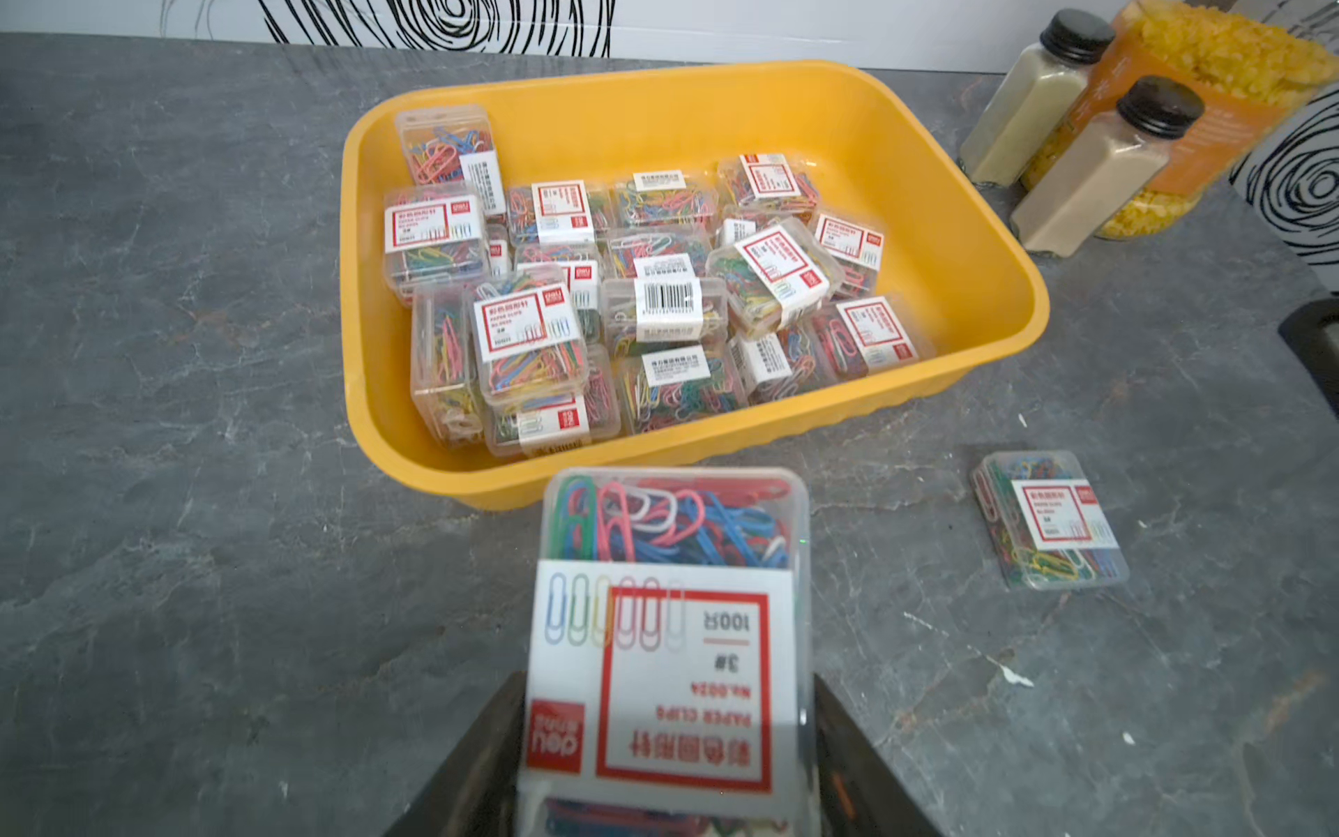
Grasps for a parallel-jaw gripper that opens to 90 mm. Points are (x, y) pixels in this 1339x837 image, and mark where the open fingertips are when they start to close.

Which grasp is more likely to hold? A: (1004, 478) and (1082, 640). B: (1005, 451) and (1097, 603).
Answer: B

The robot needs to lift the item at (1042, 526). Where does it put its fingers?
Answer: [[969, 454], [1066, 611]]

